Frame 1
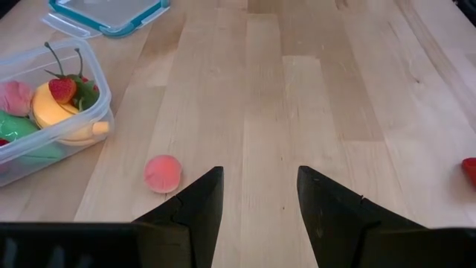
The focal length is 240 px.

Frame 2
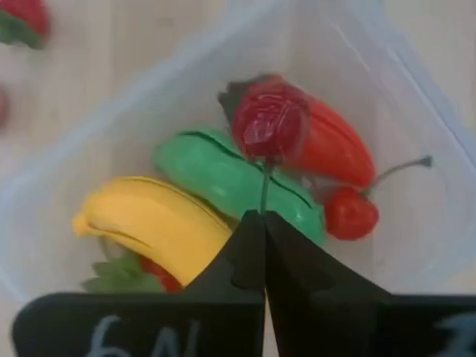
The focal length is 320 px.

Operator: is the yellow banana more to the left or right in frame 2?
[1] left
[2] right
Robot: 1
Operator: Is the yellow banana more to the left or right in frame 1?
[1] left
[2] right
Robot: 1
